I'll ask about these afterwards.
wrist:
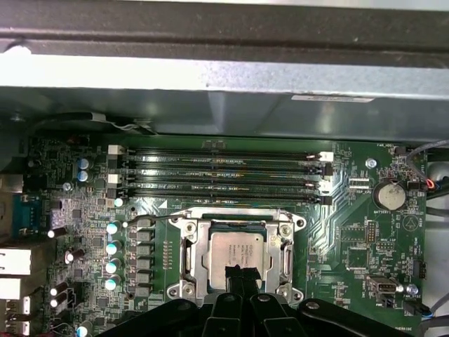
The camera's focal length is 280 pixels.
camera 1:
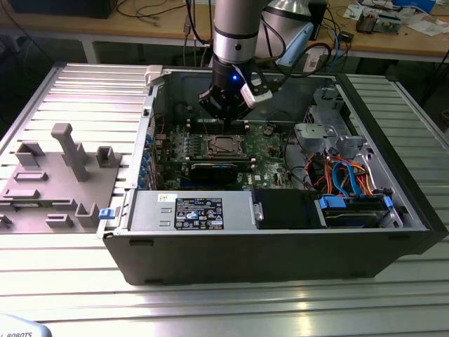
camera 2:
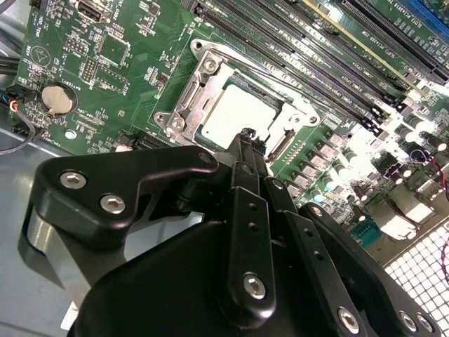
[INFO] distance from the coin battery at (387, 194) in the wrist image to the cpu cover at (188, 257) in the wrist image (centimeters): 15
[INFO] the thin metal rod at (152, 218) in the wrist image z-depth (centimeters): 20
